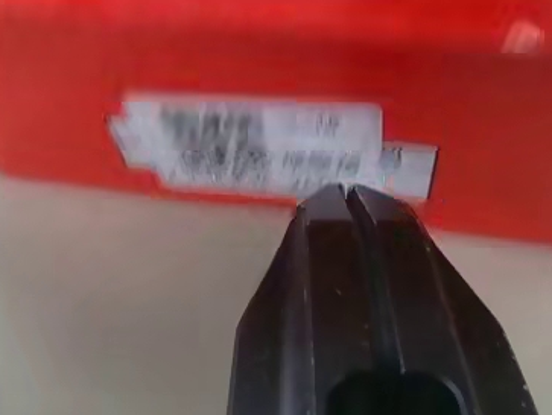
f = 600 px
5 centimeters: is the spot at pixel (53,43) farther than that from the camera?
Yes
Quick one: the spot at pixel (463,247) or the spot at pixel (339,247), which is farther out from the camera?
That's the spot at pixel (463,247).
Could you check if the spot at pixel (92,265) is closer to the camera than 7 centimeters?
No
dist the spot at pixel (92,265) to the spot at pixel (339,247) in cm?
~7.6 centimeters
